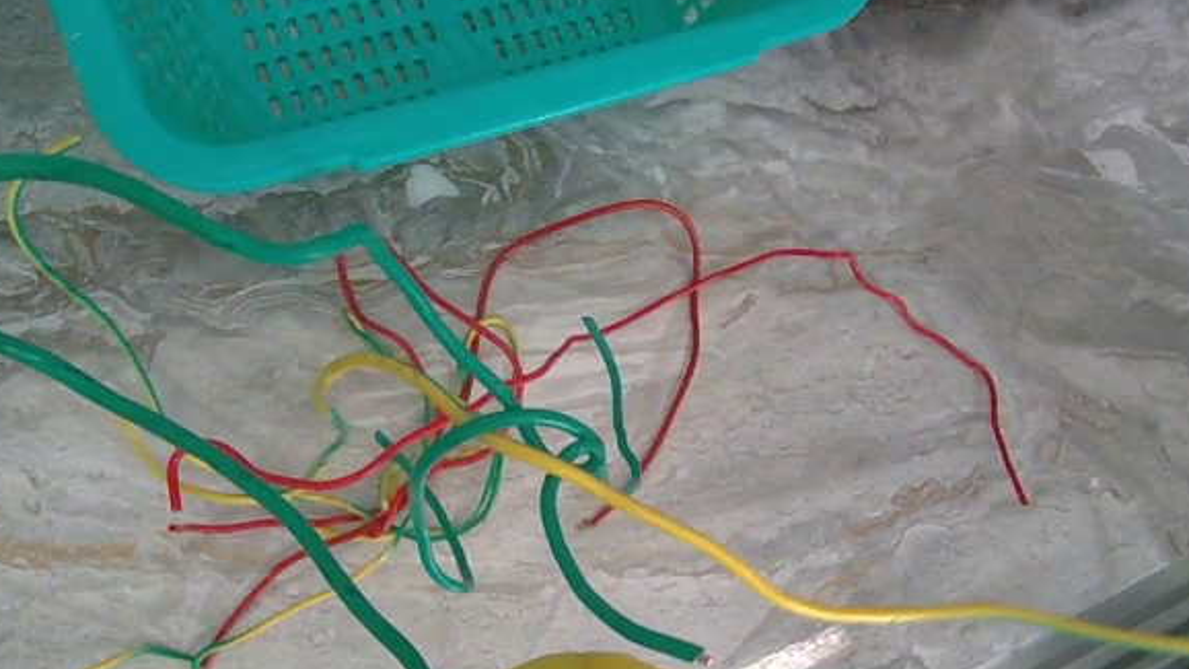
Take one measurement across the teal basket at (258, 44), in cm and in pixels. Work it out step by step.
Physical span ≈ 21.2 cm
Edges: (68, 46), (774, 46)
Apparent span = 774 − 68 = 706 px
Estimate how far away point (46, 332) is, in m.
0.30
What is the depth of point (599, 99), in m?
0.25
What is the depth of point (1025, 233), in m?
0.41
